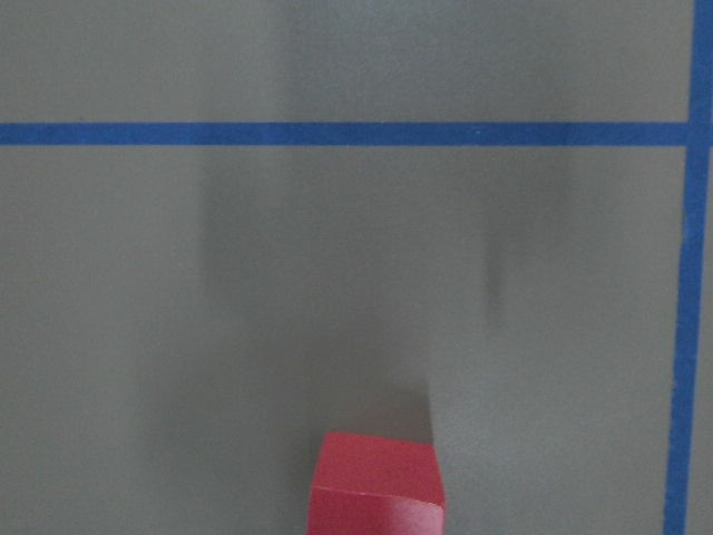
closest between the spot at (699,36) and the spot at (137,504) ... the spot at (699,36)
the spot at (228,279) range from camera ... 229 mm
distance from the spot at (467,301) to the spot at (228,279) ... 106 mm
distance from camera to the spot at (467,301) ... 225 mm
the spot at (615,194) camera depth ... 218 mm
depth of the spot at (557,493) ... 234 mm
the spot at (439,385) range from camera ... 230 mm
